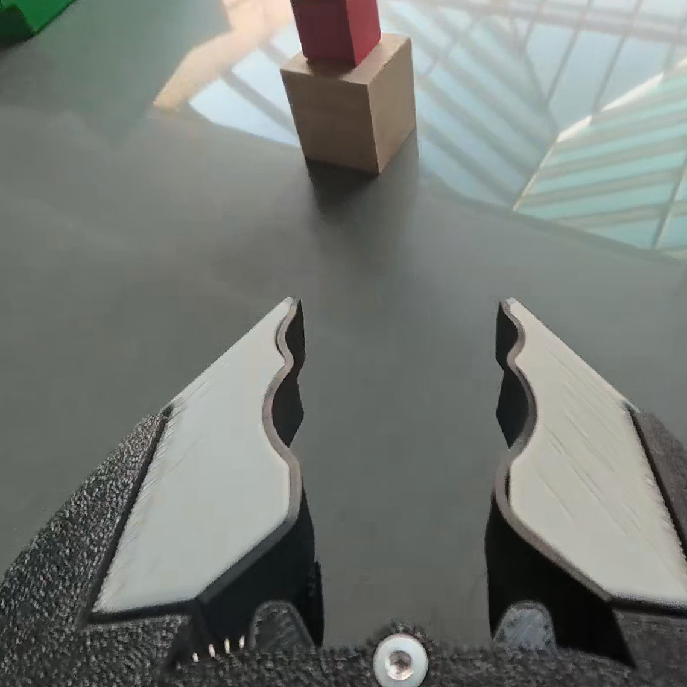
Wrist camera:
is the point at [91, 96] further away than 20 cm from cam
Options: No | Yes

Yes

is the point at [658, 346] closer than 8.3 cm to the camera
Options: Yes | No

No

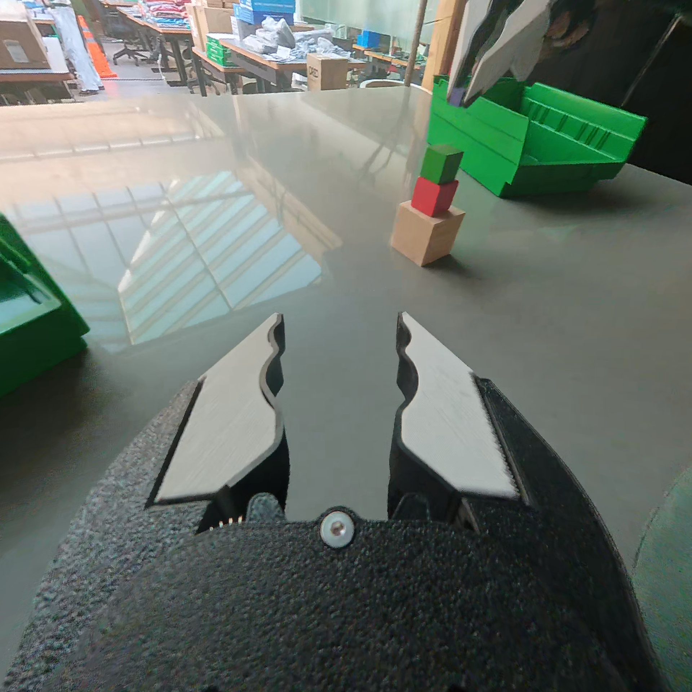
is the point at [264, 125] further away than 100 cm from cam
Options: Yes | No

No

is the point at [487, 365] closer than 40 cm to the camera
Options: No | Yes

Yes

